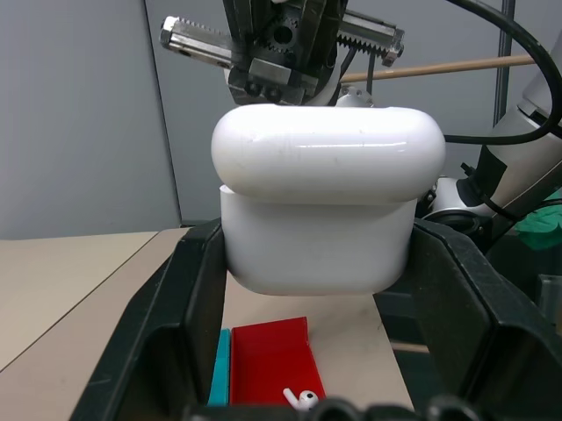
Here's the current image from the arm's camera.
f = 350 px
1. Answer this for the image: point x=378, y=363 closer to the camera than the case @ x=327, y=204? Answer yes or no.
no
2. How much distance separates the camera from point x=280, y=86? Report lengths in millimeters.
163 millimeters
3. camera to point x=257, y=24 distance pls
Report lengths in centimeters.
14.8 centimeters
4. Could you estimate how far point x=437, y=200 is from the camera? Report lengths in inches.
13.3 inches
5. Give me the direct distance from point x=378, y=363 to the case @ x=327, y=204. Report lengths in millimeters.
266 millimeters
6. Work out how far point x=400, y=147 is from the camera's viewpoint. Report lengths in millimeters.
70 millimeters
